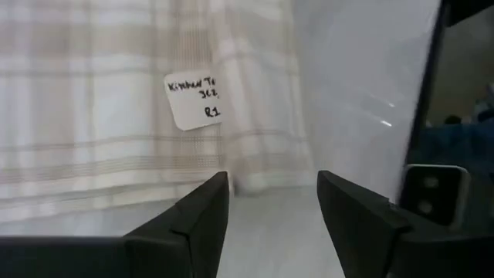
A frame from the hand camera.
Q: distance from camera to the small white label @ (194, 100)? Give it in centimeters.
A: It's about 15.6 centimeters away.
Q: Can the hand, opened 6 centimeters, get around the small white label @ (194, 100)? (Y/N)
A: Y
